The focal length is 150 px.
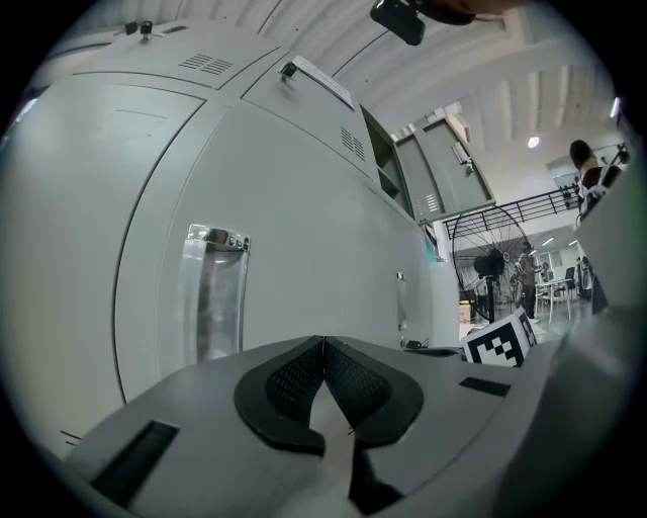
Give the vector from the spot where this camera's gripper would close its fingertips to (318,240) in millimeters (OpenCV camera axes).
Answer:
(-13, -73, 47)

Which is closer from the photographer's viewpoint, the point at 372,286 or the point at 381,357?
the point at 381,357

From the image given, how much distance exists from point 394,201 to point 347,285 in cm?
27.0

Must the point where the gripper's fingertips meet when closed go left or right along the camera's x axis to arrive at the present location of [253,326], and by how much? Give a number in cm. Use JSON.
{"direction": "left", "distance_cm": 6.0}

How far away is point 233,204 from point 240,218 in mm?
12

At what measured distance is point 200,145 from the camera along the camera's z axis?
0.295ft

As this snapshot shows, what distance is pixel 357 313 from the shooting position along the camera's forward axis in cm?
17.6

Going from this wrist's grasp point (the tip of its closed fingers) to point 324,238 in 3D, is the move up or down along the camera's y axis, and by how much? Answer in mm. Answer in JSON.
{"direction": "up", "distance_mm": 76}

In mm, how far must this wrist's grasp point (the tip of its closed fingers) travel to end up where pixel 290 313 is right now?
39

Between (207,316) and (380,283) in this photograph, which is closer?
(207,316)

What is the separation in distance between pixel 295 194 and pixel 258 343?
139 mm

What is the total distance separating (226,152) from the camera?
10.6 centimetres

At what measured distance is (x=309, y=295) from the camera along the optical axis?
13.8 cm

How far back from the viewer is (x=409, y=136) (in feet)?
1.630

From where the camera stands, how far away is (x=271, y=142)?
0.138m

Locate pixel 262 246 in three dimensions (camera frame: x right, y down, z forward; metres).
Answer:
(-0.050, -0.010, 0.117)

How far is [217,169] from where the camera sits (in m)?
0.100

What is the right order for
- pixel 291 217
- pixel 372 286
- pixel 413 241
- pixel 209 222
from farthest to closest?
1. pixel 413 241
2. pixel 372 286
3. pixel 291 217
4. pixel 209 222

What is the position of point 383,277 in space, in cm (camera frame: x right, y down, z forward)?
(9.3, 2.9, 22.9)

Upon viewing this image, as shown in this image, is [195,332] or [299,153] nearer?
[195,332]

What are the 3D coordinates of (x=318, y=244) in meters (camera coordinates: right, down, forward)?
(-0.005, -0.015, 0.156)

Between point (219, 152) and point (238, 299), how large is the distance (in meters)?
0.126

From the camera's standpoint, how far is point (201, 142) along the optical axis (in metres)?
0.091

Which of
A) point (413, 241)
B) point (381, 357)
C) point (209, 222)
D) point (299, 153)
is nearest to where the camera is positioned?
point (381, 357)

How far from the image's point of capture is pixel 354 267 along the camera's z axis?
0.187 metres

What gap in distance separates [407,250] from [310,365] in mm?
324

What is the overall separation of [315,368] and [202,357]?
0.077m
